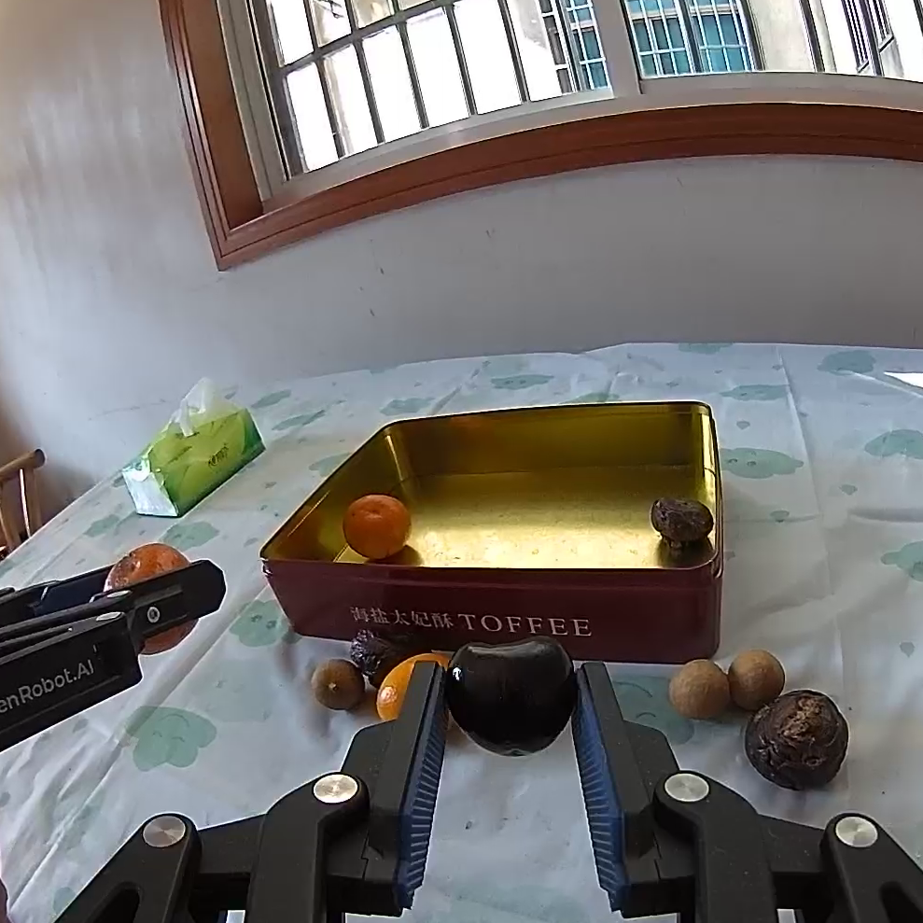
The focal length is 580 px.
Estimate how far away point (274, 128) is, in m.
0.843
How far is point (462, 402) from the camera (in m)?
0.568
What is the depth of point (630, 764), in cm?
8.4
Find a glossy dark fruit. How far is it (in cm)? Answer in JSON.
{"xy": [510, 692], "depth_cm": 10.9}
